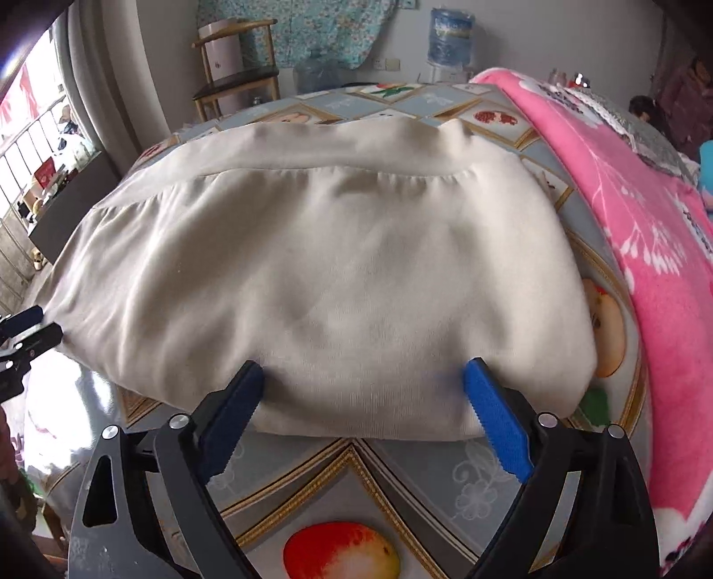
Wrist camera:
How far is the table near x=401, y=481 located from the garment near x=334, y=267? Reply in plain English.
10.3 cm or so.
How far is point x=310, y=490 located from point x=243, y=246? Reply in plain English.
12.6 cm or so.
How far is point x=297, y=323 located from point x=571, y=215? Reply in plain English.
20.7 cm or so.
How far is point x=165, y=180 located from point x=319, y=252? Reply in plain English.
18.0 cm or so.
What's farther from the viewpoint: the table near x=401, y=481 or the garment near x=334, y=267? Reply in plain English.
The garment, by depth.
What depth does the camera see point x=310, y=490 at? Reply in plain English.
The camera is 9.4 cm from point x=310, y=490.
